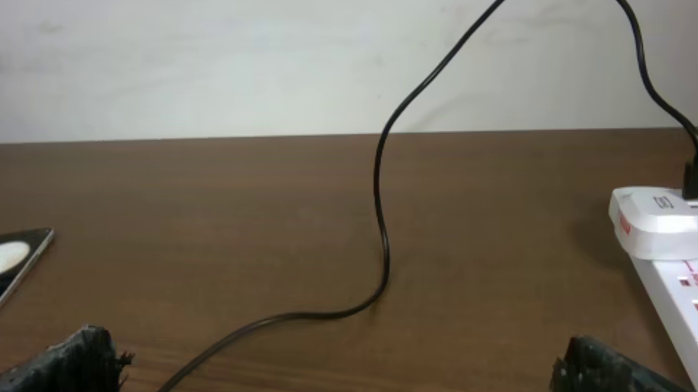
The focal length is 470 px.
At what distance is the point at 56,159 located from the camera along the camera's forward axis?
66.9cm

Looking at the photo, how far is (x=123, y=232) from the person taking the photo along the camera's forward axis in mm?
473

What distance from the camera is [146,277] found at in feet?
1.33

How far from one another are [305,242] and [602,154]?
34.0 cm

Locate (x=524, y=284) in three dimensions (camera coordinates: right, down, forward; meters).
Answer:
(0.131, 0.066, 0.352)

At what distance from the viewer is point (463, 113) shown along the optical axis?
59.4cm

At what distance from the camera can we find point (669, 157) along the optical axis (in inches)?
19.39

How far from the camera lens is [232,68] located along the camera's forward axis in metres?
0.62

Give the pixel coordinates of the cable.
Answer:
[380,216]

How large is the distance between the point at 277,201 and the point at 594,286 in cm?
30.6

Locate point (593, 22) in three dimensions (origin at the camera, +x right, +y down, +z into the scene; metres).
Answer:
(0.271, -0.193, 0.515)

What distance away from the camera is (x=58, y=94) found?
68.4 centimetres

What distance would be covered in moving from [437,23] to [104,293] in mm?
448

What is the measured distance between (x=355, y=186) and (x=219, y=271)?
17.5cm

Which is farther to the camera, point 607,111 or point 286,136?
point 286,136

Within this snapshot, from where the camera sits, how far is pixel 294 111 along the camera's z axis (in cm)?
63.3

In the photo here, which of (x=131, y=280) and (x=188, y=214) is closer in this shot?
(x=131, y=280)

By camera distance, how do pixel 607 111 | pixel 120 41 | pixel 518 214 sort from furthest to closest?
pixel 120 41 > pixel 607 111 > pixel 518 214
